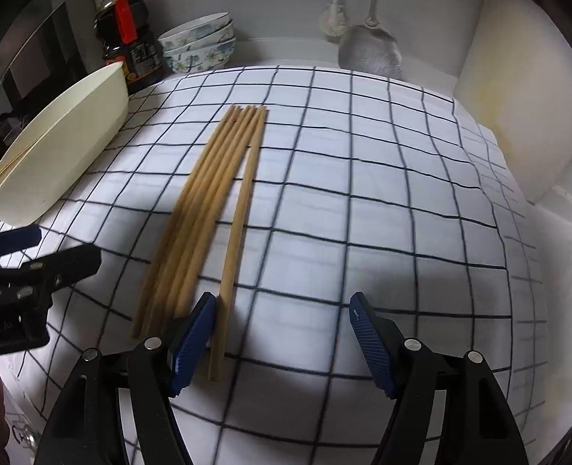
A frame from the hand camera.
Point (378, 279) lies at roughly 127 millimeters from the camera.
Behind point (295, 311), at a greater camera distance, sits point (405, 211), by 33 millimeters.
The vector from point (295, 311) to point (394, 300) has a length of 58 millimeters.
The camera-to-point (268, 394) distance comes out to 94 millimeters.
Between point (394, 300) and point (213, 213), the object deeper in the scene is point (213, 213).
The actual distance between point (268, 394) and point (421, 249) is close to 127 millimeters.
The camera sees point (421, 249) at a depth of 136 millimeters.
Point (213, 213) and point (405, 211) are 133 millimeters apart.
